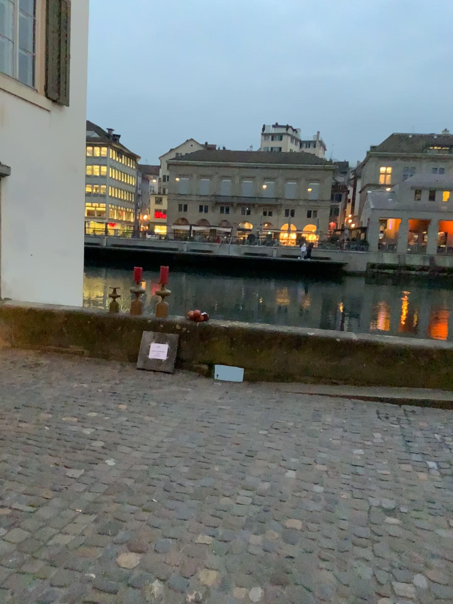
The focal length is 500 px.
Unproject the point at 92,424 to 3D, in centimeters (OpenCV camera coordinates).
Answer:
(-103, 99, 384)

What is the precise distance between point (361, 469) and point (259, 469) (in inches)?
26.6

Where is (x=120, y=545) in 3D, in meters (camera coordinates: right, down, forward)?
(-0.47, 1.13, 2.25)

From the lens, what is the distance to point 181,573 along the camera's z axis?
2.08 meters

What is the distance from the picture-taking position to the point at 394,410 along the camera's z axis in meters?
4.86

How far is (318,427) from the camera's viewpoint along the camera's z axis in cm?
411

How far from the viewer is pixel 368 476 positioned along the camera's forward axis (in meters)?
3.16

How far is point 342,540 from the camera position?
2.41m

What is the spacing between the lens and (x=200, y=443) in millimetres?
3586

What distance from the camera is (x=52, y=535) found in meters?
2.33

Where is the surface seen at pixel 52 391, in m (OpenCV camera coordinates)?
(-1.60, 0.89, 4.61)

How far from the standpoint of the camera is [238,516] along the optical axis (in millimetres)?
2576

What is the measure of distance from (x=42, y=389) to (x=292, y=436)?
2386 millimetres

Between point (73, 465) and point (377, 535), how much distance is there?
183cm

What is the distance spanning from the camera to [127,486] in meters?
2.87
